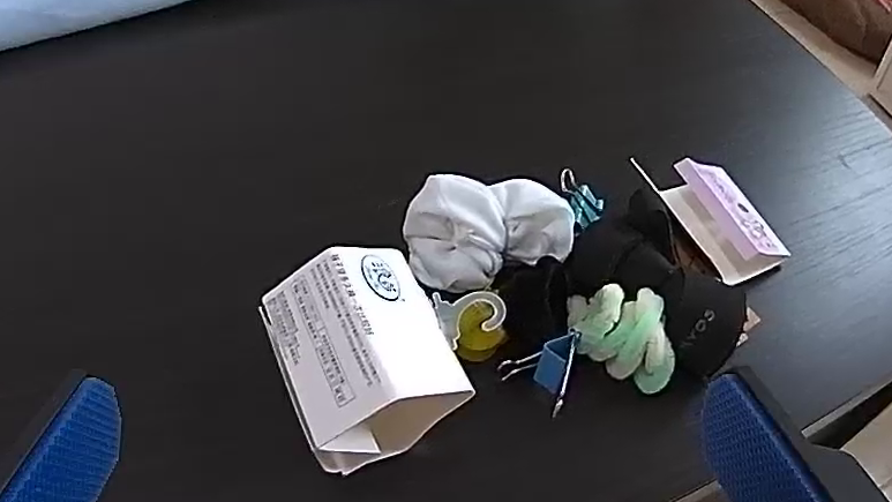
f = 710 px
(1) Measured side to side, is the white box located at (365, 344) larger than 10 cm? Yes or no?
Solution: no
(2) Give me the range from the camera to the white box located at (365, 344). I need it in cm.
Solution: 22.3 cm
